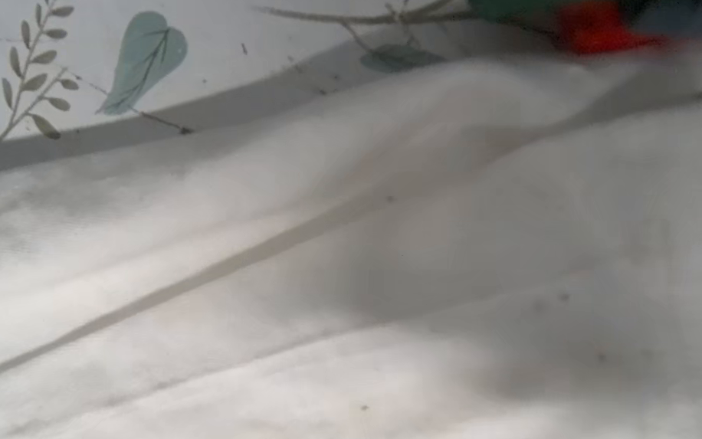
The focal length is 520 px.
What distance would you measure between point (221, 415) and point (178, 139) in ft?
0.250

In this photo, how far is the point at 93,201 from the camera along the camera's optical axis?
13.3cm

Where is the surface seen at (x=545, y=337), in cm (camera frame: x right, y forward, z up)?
(5.1, 14.0, -3.0)

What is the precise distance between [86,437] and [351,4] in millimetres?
143

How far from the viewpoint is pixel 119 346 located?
148 mm

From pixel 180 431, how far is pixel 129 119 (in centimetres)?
8.9

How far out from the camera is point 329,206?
0.482 feet

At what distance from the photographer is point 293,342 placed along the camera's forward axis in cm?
14.7

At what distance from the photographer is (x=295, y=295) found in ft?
0.480

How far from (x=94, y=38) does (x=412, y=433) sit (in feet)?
0.460

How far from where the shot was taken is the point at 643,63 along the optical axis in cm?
14.0

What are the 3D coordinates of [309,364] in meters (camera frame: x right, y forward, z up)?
(-0.013, 0.145, -0.040)

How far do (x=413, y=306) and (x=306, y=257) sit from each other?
0.108ft

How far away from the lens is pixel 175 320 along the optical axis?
5.80 inches

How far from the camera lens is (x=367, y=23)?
0.149 m

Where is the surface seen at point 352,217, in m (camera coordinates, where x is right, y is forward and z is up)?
(0.000, 0.147, 0.000)

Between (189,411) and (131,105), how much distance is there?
0.087 meters

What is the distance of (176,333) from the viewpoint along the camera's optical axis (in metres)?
0.147
